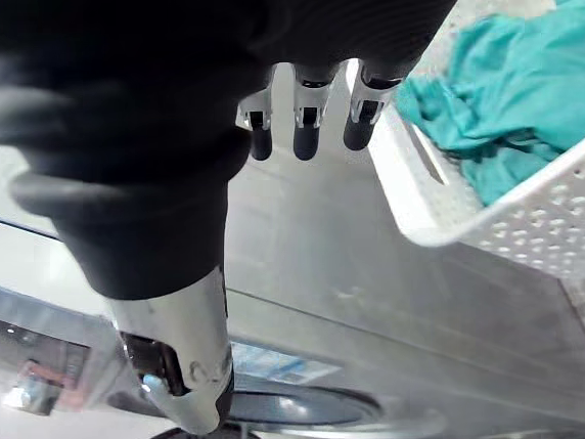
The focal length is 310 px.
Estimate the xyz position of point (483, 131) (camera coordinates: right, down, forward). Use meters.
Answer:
(0.134, -0.062, 0.229)

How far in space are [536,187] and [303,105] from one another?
112mm

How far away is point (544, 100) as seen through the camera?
19.5cm

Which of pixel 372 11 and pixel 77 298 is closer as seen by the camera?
pixel 372 11

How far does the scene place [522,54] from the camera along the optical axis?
21.8 cm

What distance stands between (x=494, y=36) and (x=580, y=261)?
0.18m

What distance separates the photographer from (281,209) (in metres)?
0.30

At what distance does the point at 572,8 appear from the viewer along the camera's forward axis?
205 millimetres

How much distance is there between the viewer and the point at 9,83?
0.130 ft

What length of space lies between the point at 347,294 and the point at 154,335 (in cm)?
23.8

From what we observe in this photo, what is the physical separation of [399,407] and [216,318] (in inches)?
14.14

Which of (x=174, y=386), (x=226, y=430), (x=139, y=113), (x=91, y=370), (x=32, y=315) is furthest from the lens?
(x=226, y=430)

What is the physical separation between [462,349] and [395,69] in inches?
12.96

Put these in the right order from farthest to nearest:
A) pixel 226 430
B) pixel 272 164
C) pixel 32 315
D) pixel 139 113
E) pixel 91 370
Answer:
pixel 226 430
pixel 272 164
pixel 91 370
pixel 32 315
pixel 139 113

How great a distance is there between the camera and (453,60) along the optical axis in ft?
0.97

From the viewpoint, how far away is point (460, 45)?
0.955 ft

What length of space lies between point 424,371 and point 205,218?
293 millimetres

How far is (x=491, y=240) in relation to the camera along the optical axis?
0.579 ft

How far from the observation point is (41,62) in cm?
3.7

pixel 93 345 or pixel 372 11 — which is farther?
pixel 93 345

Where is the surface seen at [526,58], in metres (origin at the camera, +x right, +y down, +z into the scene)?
(0.152, -0.105, 0.213)

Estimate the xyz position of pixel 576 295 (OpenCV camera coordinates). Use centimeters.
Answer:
(46.6, 12.5, 53.4)
